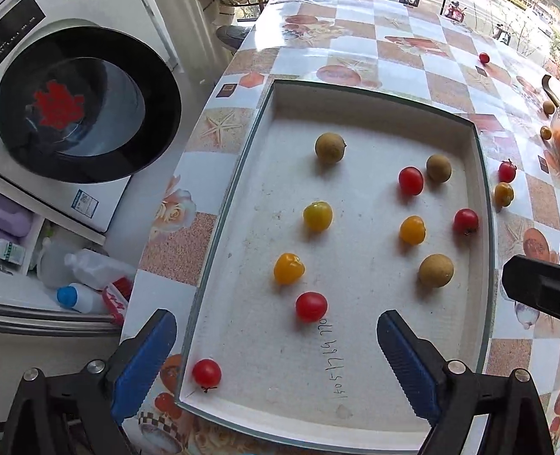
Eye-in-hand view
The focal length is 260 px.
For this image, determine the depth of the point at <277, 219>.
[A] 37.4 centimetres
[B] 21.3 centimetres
B

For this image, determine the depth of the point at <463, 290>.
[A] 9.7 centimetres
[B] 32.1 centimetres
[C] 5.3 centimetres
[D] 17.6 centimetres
D

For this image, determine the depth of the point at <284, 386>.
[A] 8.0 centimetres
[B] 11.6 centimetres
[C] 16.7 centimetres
C

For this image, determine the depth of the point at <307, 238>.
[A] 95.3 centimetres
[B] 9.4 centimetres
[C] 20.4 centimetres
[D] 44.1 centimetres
C

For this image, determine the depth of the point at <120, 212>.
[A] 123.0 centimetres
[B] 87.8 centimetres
B

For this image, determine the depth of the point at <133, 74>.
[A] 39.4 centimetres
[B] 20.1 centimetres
A

